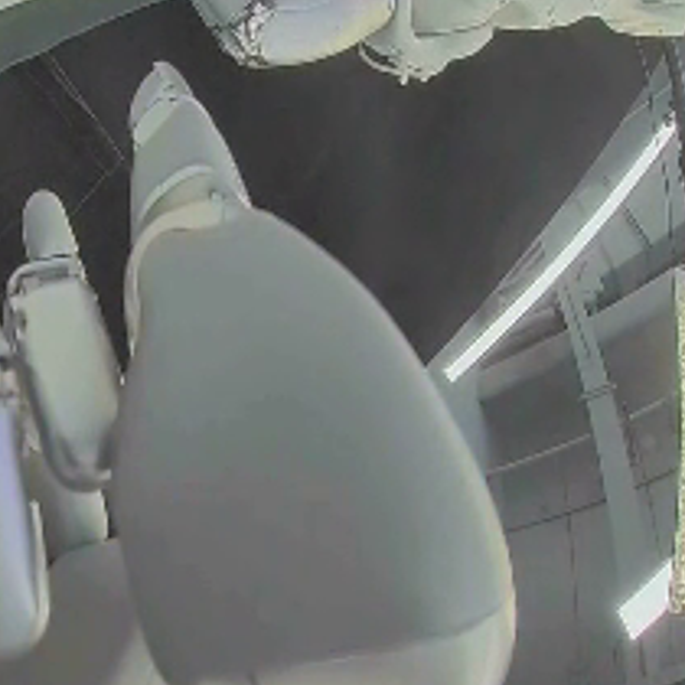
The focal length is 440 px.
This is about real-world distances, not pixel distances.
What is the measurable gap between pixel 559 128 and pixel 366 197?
0.50m

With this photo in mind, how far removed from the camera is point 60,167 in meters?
0.74

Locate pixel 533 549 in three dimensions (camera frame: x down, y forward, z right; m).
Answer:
(0.978, 2.555, 1.182)

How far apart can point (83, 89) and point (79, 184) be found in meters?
0.20

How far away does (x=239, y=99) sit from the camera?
0.87 m

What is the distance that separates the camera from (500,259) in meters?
1.16

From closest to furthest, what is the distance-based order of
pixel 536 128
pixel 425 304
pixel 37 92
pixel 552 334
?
pixel 37 92
pixel 536 128
pixel 425 304
pixel 552 334

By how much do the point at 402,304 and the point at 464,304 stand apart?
177 mm

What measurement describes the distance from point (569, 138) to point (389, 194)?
0.47m

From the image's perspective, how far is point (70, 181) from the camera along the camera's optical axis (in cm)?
76.0

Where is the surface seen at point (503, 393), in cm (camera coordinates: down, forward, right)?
(28.2, 298.3, 109.2)

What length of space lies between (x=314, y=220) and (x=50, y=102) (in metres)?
0.65

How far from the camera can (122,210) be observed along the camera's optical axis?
0.84 m

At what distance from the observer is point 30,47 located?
0.932 feet

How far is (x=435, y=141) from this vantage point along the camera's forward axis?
0.97 metres

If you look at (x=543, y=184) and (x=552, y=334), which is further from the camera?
(x=552, y=334)

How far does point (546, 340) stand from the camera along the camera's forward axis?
2628 millimetres

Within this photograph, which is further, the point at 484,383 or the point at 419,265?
the point at 484,383

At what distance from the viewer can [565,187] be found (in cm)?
107.2

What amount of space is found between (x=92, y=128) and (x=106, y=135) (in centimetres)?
3.3

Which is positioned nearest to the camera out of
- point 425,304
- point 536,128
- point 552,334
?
point 536,128

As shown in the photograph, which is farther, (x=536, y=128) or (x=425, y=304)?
(x=425, y=304)

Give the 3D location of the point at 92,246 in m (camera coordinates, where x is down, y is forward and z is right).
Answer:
(-0.153, 0.785, -0.503)
